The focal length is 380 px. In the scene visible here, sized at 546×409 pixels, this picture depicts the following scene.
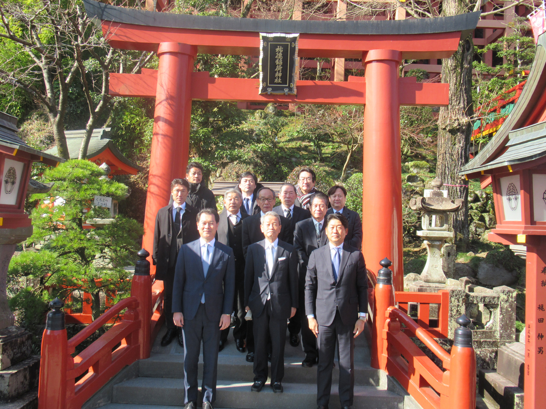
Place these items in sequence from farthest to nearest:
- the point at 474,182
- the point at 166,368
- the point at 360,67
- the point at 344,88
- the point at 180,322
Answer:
the point at 360,67, the point at 474,182, the point at 344,88, the point at 166,368, the point at 180,322

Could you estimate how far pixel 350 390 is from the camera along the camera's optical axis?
3232 millimetres

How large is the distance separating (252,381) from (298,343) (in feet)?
2.15

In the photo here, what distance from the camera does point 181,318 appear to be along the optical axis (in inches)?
126

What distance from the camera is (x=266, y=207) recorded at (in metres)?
3.95

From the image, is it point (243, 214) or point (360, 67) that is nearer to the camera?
point (243, 214)

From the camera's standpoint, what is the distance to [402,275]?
5484 millimetres

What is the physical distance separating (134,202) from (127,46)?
8442mm

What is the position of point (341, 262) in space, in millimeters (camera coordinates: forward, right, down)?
(3268, 582, 495)

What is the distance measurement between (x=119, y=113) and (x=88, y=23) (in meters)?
5.44

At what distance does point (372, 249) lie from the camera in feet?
17.9

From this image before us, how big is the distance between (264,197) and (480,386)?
3621 millimetres

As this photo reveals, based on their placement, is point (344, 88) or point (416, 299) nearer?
point (416, 299)

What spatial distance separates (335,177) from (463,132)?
272 inches

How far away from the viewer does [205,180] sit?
1196 centimetres

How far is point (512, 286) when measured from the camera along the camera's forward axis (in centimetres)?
878

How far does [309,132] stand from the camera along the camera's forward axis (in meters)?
18.1

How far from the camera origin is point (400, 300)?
4.89 metres

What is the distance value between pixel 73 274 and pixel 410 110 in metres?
14.5

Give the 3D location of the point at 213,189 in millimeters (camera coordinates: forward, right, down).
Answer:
(10188, -1578, -390)

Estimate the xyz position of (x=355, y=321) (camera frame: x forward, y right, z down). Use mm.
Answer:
(3254, 699, 988)

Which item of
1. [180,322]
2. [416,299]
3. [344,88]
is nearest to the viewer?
[180,322]

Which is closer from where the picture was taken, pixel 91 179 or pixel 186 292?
pixel 186 292
